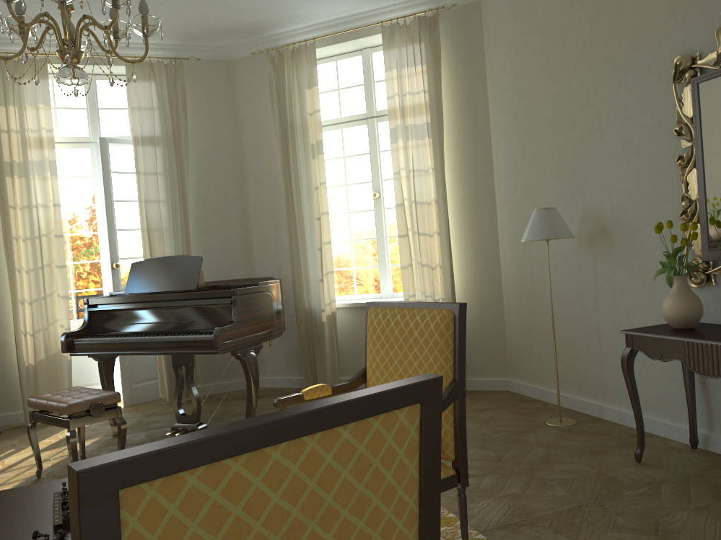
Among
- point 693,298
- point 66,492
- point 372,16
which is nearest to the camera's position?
point 66,492

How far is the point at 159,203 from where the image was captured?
631cm

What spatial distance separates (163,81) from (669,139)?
4702 millimetres

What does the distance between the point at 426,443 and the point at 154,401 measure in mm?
5856

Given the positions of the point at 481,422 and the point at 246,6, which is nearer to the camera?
the point at 481,422

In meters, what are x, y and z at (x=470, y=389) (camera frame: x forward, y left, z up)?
(5.89, -1.01, -1.10)

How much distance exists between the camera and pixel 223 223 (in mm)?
6744

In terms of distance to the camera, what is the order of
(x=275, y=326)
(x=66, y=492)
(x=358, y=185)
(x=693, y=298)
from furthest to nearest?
1. (x=358, y=185)
2. (x=275, y=326)
3. (x=693, y=298)
4. (x=66, y=492)

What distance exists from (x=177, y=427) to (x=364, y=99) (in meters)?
3.63

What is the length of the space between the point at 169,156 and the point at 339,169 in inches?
67.2

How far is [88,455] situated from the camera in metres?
4.77

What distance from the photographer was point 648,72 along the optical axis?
4.00 metres

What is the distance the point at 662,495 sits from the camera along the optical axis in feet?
10.5

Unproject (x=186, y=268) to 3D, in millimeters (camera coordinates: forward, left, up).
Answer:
(4893, 1329, 11)

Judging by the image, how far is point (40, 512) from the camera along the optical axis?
7.59 feet

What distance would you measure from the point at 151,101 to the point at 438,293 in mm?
3368

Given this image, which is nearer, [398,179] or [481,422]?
[481,422]

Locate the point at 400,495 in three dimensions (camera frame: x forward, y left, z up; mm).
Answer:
(1187, -74, -419)

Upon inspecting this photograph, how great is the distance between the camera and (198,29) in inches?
242

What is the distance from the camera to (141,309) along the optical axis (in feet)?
16.2

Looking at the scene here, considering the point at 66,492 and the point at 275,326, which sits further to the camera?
the point at 275,326

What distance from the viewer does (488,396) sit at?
5.60 metres

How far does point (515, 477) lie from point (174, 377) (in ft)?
12.7
